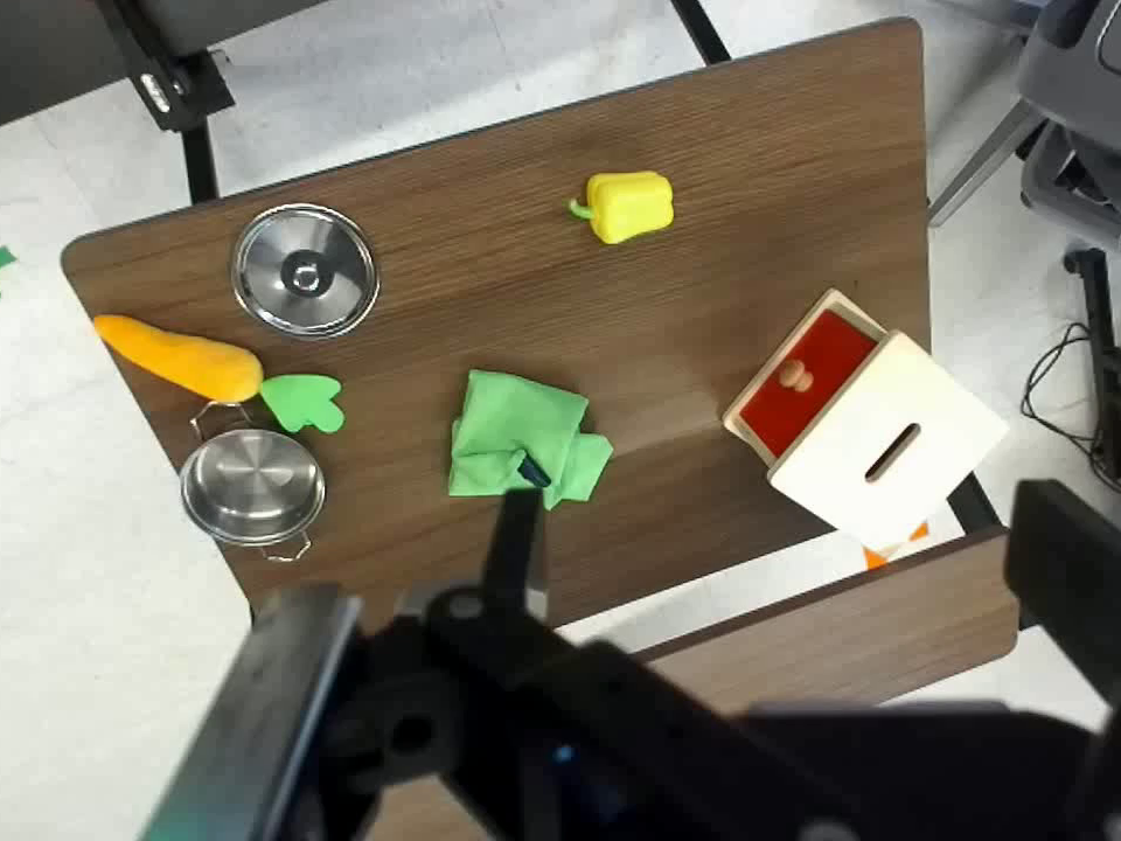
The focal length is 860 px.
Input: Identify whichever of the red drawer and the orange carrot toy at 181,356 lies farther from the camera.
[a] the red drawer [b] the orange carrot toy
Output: a
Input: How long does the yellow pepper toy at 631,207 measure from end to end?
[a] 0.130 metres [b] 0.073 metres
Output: b
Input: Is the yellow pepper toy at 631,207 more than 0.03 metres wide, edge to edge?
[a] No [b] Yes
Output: b
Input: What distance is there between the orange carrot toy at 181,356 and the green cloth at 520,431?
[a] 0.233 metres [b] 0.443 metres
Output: a
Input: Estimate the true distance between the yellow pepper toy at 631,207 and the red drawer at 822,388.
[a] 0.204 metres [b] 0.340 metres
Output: a
